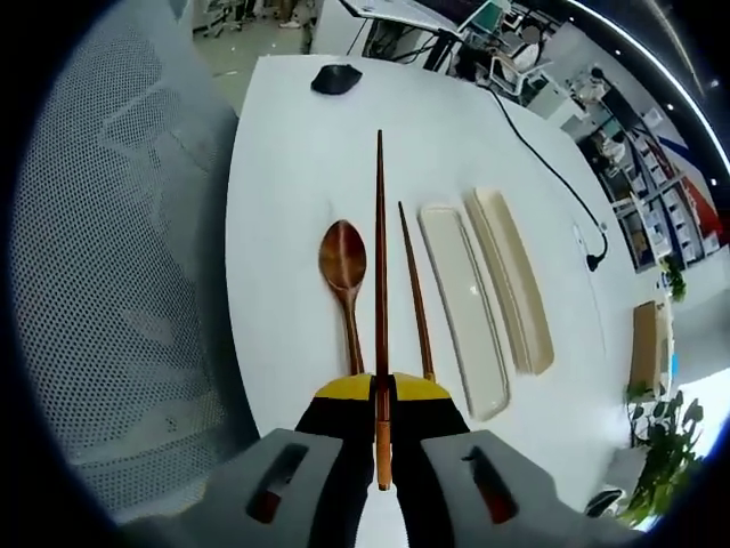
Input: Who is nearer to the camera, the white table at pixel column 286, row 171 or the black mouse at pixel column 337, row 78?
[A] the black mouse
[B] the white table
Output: B
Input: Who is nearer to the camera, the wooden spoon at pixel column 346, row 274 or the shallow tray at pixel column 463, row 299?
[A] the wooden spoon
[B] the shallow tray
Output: A
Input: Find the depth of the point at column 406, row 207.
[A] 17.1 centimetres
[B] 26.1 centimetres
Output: B
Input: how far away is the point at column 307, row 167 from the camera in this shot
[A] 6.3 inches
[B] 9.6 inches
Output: B
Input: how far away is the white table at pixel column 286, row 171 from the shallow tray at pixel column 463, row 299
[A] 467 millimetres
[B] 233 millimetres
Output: B
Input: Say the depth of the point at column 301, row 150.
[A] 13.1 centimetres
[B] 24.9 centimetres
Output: B
